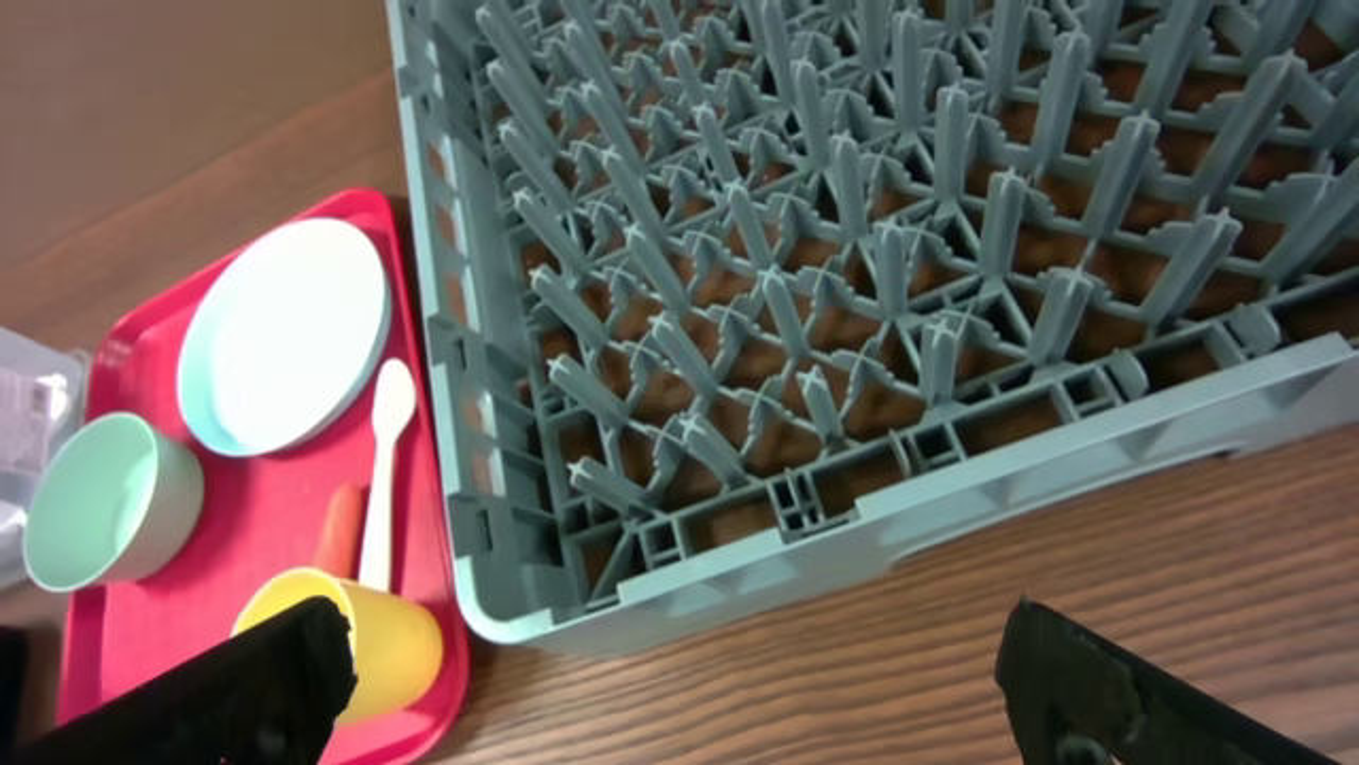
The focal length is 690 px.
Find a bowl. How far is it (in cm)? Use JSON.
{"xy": [115, 506], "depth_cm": 48.3}
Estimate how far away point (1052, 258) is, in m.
0.352
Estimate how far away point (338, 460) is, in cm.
45.5
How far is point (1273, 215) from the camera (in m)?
0.320
